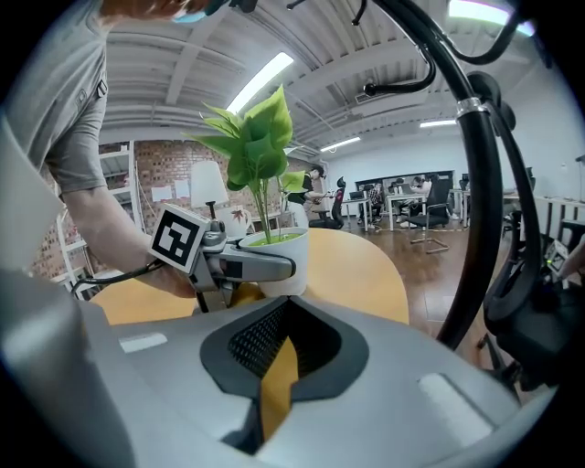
### how far the point at [260, 241] from the point at [382, 149]
Measure in m. Roughly is fine.
Approximately 5.3 metres.

### I'd like the distance from the camera to the point at [393, 122]. Measure in m. Roughly is fine.
Approximately 3.0 metres.

### please estimate depth for the point at [382, 149]
Measure in m. Roughly is fine.
Approximately 3.7 metres.

### Okay, how far behind the point at [261, 252] does the point at [368, 218] sit, in m? Roughly is fine.
Approximately 3.6 metres.

